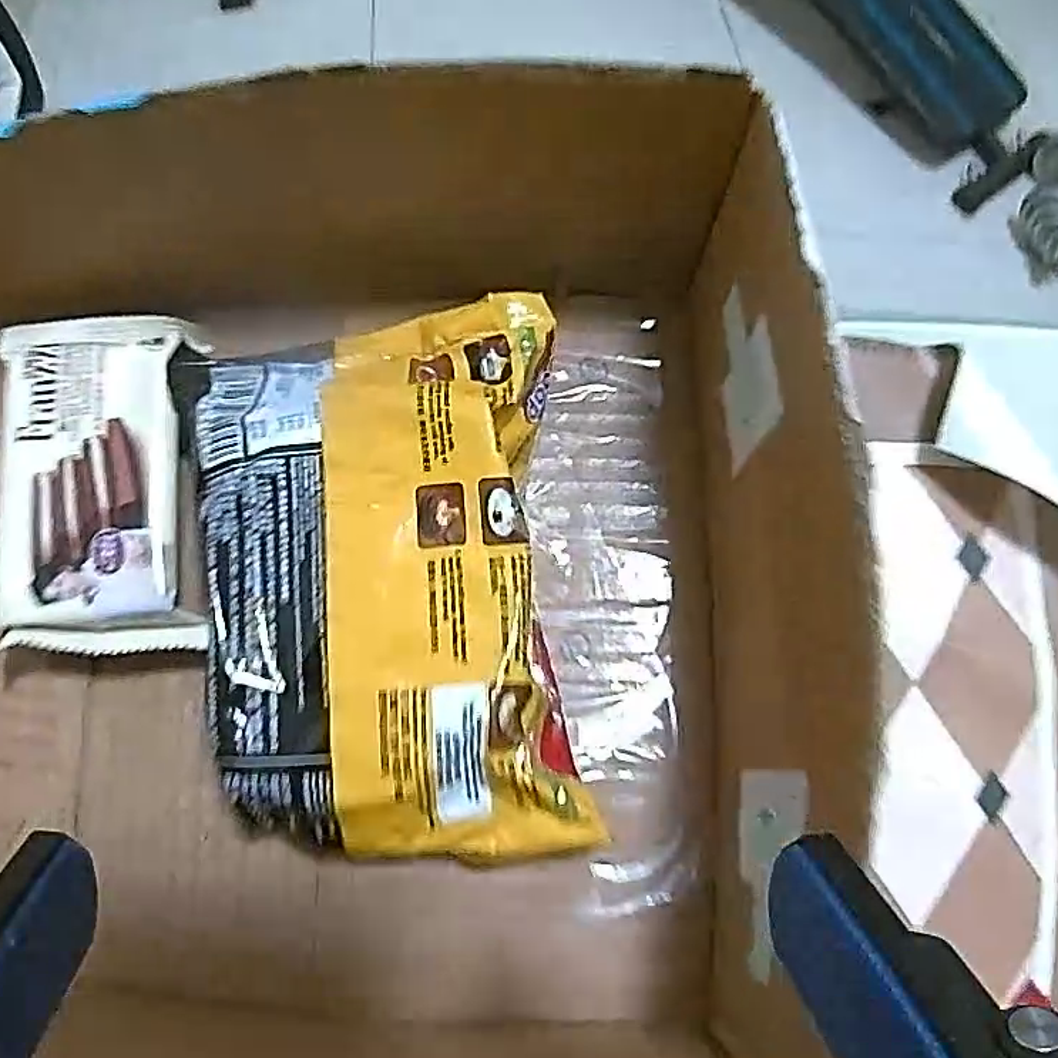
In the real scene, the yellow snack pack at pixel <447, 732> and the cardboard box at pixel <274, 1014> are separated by 4 in, point to point.
